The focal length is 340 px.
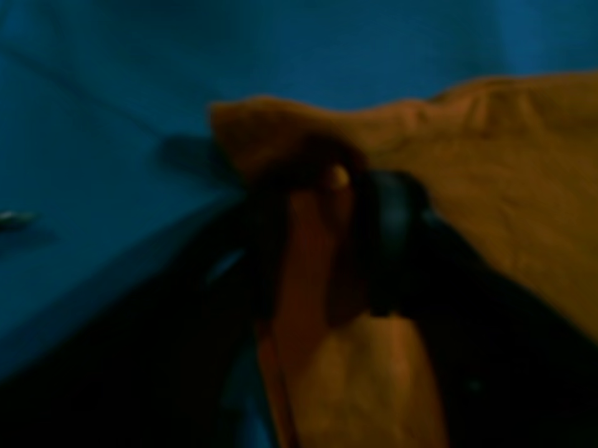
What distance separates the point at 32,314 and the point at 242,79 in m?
0.109

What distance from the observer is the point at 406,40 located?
107mm

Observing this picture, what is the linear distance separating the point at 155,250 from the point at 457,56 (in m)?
0.120

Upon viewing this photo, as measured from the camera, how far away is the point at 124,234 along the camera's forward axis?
0.122 meters

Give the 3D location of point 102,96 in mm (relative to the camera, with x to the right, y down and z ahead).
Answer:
(-63, -41, 117)

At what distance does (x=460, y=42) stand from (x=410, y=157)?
0.137 feet

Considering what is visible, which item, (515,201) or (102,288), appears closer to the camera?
(515,201)

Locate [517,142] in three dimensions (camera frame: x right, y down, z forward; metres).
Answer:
(0.072, -0.027, 0.104)

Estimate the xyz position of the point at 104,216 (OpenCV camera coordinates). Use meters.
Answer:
(-0.065, -0.003, 0.122)

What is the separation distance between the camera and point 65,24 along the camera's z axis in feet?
0.381

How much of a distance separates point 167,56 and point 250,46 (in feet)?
0.088

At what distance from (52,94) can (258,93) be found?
2.63 inches

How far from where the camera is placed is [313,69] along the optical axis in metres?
0.111

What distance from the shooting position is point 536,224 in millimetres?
103

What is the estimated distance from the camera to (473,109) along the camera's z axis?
10.4 centimetres

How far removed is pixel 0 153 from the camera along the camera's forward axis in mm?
122

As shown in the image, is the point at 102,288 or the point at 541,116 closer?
the point at 541,116

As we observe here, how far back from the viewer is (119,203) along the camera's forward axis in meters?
0.121

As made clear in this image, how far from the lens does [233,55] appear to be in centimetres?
11.3

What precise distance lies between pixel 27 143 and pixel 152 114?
0.139 ft
